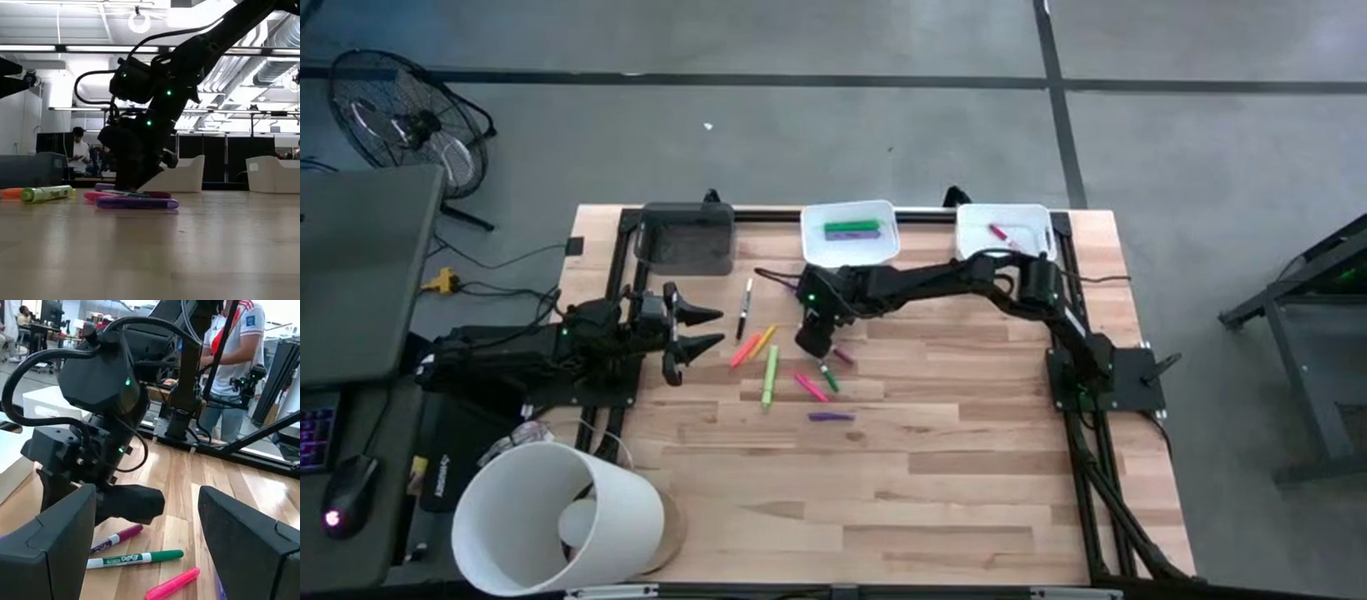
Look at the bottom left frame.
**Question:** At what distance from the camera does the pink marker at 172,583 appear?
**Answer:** 29.5 cm

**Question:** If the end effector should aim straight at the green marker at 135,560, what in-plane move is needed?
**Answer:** 0.3 cm left, 17.3 cm down

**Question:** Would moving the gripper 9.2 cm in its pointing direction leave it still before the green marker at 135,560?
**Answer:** yes

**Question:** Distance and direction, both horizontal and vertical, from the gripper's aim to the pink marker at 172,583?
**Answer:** 3.8 cm right, 18.1 cm down

